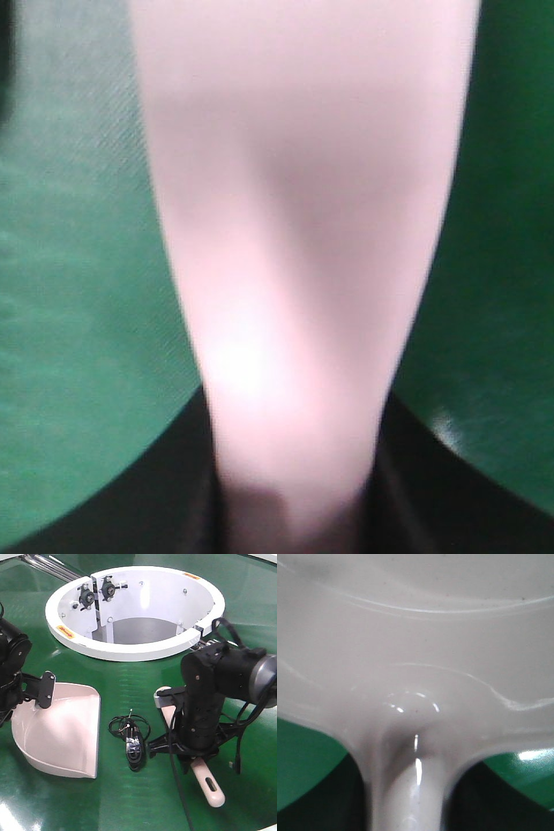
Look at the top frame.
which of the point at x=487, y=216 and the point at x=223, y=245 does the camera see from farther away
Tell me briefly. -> The point at x=487, y=216 is more distant.
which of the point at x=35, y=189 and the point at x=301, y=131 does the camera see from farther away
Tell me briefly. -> The point at x=35, y=189 is more distant.
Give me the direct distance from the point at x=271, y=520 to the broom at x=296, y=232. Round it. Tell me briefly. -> The distance is about 4 cm.
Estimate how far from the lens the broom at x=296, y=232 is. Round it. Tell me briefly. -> Maybe 8 cm.
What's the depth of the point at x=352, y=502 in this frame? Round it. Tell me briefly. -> Maybe 9 cm.
